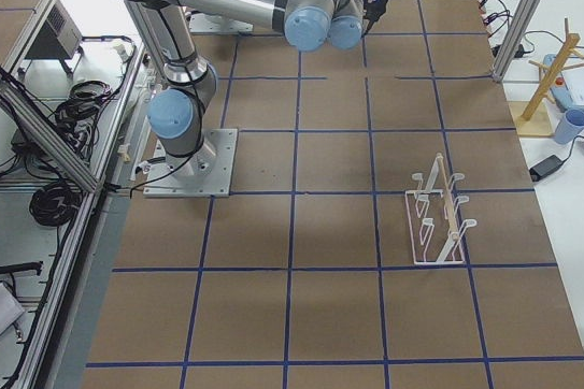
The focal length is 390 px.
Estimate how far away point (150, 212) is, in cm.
115.1
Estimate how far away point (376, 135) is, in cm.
128.6
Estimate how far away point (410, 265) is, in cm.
106.5
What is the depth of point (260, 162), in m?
1.234
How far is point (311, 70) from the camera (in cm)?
144.5
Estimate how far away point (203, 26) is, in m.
1.550
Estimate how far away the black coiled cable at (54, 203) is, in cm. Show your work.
Real size ≈ 21.4 cm
Edge pixels: (44, 223), (64, 183)
Size in the image = √((64 − 44)² + (223 − 183)²) = 45 px
Depth = focal length × real size / size in the image = 390 × 21.4 / 45 = 185.5 cm
